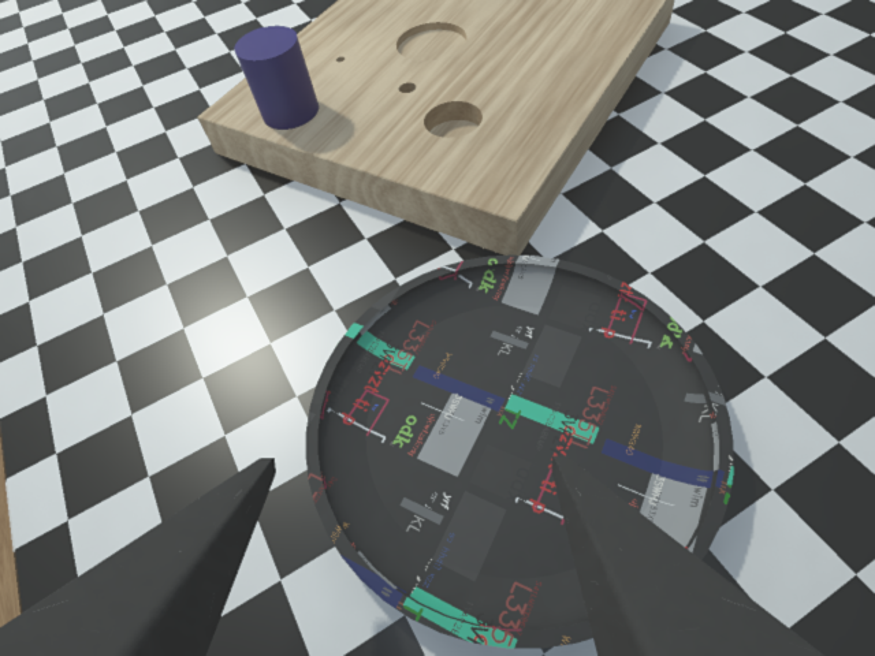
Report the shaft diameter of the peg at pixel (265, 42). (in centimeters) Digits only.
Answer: 3.0
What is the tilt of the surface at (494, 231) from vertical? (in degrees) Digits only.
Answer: 0
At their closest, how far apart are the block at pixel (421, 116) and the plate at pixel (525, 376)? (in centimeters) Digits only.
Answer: 0.8
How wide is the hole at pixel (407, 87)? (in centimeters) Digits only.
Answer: 0.9
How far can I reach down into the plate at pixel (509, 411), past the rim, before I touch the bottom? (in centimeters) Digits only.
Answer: 0.9
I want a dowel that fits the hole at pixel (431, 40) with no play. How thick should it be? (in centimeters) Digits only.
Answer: 4.0
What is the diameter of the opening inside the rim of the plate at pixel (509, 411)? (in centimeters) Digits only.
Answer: 13.5
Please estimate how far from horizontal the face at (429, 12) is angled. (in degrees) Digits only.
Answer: 0
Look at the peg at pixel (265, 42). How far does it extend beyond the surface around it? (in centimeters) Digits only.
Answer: 3.7
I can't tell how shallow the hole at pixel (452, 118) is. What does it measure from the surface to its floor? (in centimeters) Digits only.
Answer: 1.1
